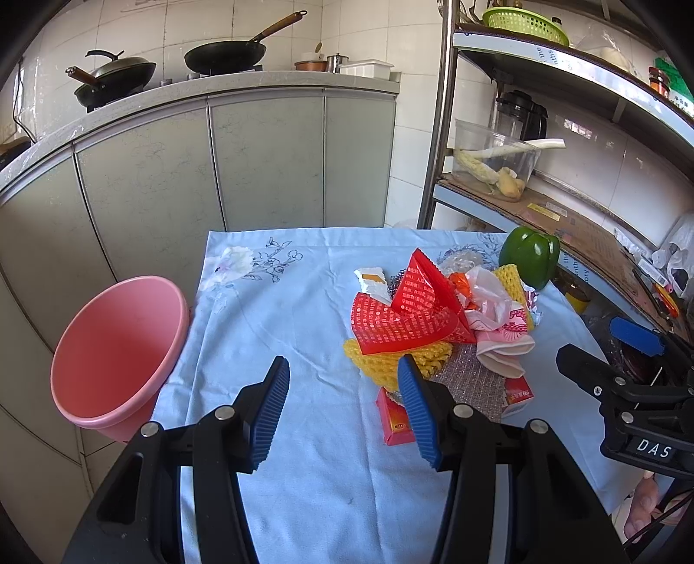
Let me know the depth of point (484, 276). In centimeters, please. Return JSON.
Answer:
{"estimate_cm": 19.9}
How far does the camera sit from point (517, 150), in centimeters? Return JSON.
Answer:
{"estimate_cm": 46.9}
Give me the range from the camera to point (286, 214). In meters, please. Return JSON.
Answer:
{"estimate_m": 0.915}
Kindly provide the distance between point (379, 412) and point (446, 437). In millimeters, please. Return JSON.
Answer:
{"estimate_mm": 142}
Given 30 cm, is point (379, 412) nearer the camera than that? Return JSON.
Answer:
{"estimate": true}
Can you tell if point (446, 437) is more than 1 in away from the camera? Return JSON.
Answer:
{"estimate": true}
